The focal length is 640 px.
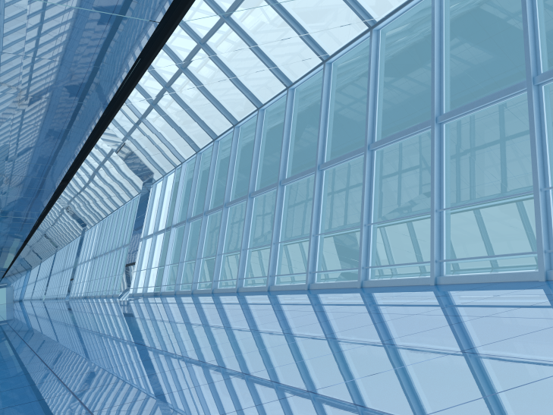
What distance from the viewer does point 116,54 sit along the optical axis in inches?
338

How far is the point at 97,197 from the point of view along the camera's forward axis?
26.7 meters

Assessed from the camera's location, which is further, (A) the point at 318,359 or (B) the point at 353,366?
(A) the point at 318,359

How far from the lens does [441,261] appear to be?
9.21 metres

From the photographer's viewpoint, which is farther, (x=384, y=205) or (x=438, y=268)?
(x=384, y=205)

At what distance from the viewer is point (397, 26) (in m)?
47.1

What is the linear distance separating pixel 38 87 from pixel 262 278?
80.0ft

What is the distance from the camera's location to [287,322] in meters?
7.54

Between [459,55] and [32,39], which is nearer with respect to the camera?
[32,39]

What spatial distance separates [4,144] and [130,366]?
9.70 meters

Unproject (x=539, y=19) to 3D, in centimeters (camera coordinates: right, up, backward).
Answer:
(2205, 1533, -5180)

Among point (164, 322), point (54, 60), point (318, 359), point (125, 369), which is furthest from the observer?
point (164, 322)

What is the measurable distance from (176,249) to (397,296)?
31858 mm

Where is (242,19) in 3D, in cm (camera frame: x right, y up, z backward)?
(-46, 248, -835)

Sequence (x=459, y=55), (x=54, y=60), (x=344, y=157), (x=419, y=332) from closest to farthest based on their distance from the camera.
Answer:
(x=419, y=332) → (x=54, y=60) → (x=344, y=157) → (x=459, y=55)

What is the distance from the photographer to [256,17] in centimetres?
851

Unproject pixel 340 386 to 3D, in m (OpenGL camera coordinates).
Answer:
(0.34, -0.91, -3.82)

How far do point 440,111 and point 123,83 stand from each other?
5.03 metres

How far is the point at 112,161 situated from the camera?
58.7ft

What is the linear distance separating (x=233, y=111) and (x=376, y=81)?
549 centimetres

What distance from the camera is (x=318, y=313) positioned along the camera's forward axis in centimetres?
797

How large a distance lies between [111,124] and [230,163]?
6649 mm

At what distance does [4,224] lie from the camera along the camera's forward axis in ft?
97.4
